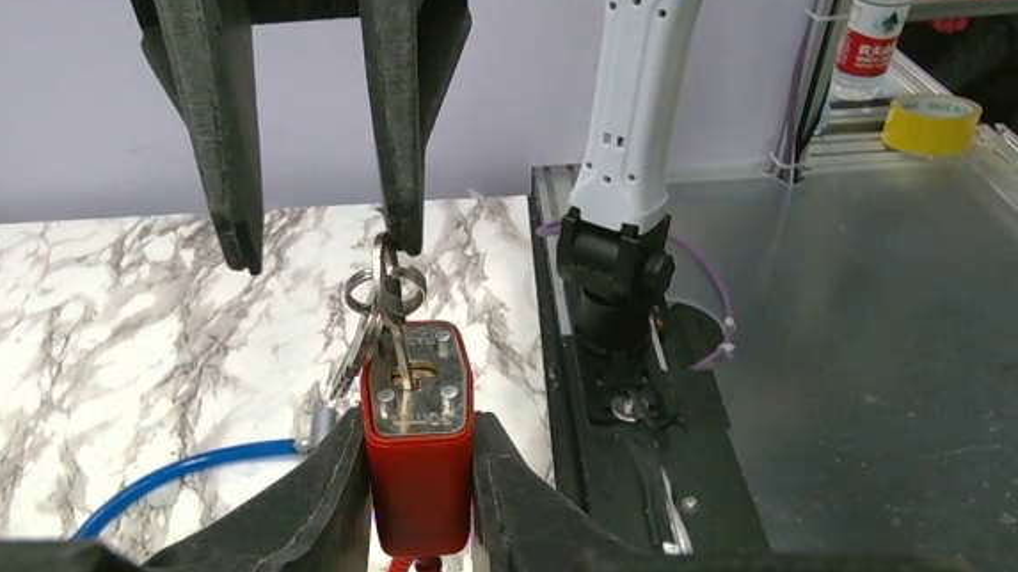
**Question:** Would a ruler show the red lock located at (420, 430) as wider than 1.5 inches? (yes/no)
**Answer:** No.

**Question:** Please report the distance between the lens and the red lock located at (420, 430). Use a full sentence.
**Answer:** From where the picture was taken, the red lock located at (420, 430) is about 113 millimeters away.

